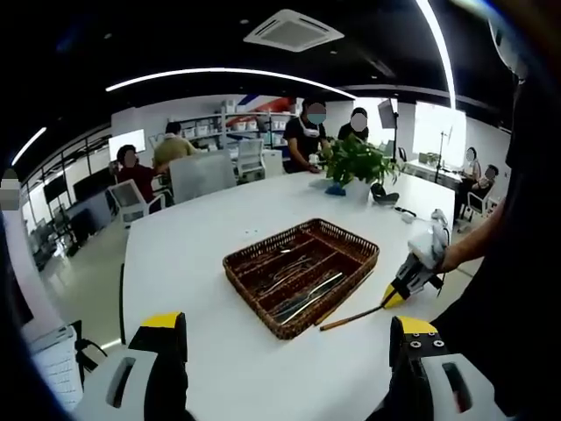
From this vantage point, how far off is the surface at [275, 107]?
4.485 meters

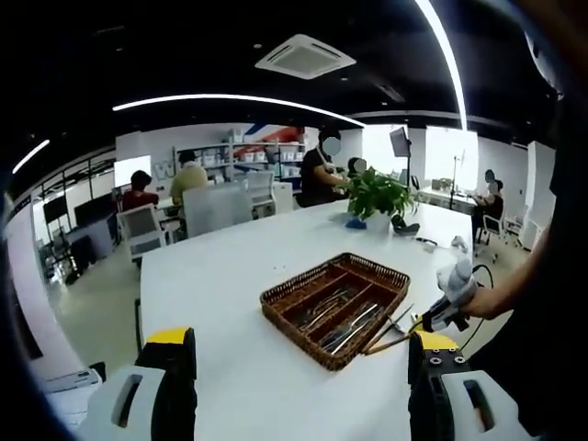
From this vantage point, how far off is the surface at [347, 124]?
5.668 meters

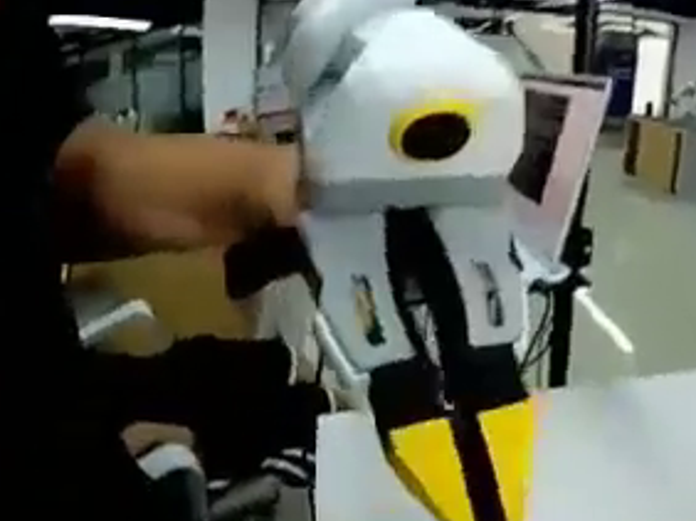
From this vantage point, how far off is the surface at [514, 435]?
0.160 meters

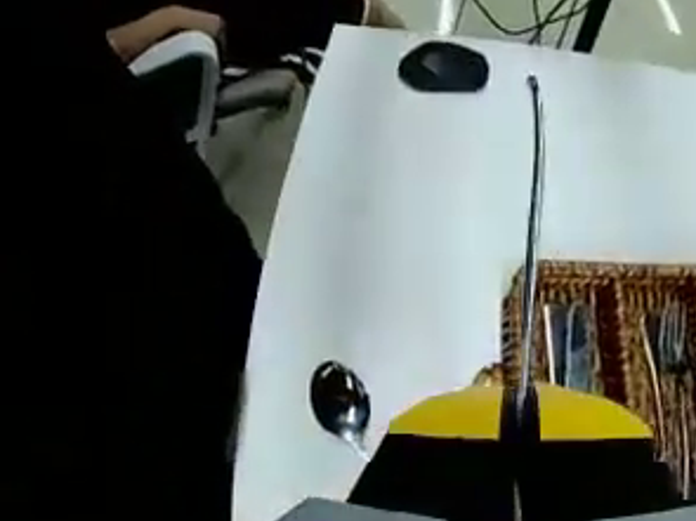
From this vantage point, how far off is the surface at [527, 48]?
0.543 meters

